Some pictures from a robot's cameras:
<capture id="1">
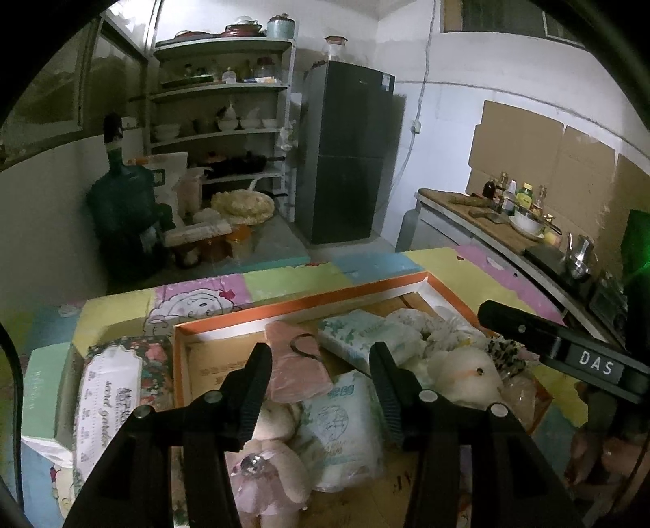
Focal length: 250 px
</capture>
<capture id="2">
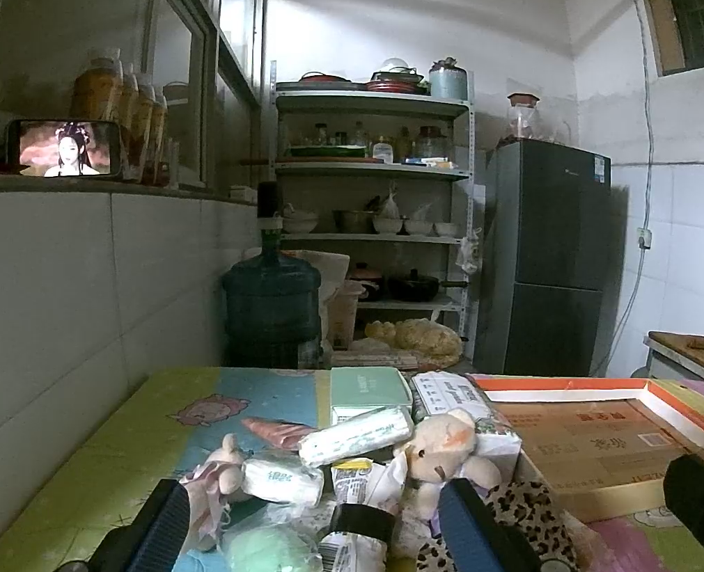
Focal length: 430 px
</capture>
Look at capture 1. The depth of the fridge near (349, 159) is 169.0 cm.
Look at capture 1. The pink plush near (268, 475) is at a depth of 10.9 cm.
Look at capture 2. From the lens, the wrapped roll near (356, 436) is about 27.5 cm away.
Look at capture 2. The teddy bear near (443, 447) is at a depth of 26.3 cm.
